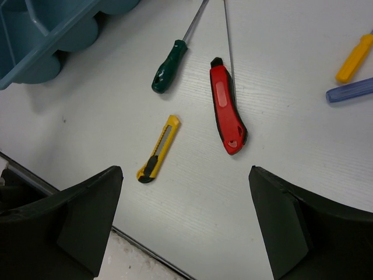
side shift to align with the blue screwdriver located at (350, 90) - 20.7 cm right
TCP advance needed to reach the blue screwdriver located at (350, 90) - 15.2 cm
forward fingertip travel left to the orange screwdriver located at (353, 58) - 18.4 cm
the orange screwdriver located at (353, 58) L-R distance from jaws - 21.2 cm right
